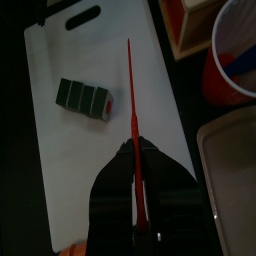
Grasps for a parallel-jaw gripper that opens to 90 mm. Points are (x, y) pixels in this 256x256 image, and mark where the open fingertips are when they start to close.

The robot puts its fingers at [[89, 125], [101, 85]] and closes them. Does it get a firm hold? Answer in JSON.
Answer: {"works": true}

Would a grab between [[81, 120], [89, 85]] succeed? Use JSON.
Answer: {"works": true}

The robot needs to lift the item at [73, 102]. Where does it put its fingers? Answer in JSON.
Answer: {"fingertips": [[83, 123], [92, 83]]}

